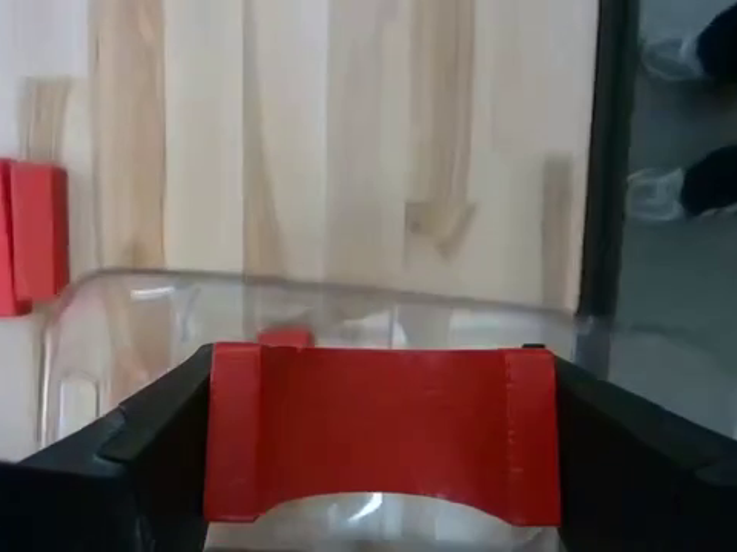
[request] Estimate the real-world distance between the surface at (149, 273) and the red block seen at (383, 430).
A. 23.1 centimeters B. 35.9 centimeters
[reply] A. 23.1 centimeters
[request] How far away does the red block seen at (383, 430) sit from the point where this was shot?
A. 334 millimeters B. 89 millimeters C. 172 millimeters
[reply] B. 89 millimeters
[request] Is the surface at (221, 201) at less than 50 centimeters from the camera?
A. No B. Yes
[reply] B. Yes
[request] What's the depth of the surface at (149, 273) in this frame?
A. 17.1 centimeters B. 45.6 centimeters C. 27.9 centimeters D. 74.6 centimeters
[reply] C. 27.9 centimeters
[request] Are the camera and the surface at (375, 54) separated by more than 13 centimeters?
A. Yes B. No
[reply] A. Yes
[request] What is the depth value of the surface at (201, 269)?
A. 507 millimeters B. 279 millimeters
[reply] B. 279 millimeters
